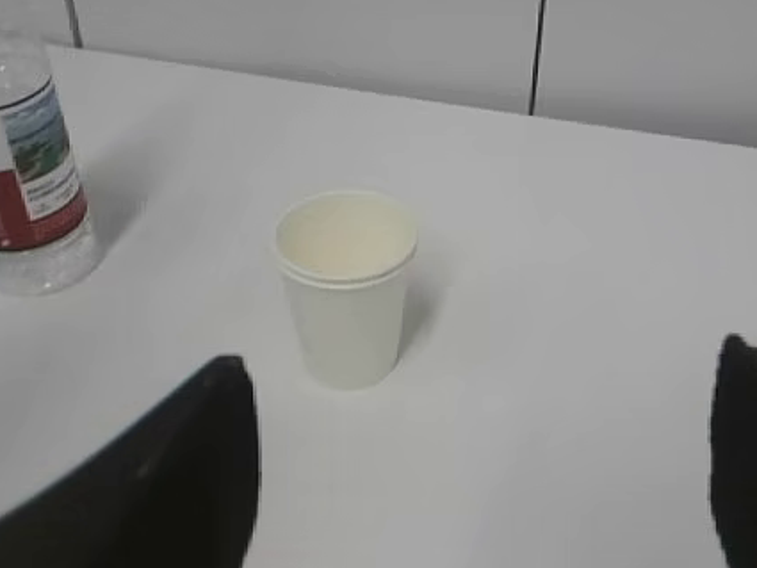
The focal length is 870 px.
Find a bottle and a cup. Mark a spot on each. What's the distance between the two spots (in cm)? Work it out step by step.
Bottle: at (0, 134), depth ≈ 45.7 cm
Cup: at (344, 285), depth ≈ 42.0 cm
Gap across the image ≈ 19.9 cm
Depth gap = 45.7 - 42.0 = 3.7 cm
Total distance = √(gap across the image² + depth gap²) = √(19.9² + 3.7²) = 20.2 cm
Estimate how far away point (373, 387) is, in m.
0.488
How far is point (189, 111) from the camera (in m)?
0.710
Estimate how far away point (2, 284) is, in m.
0.513
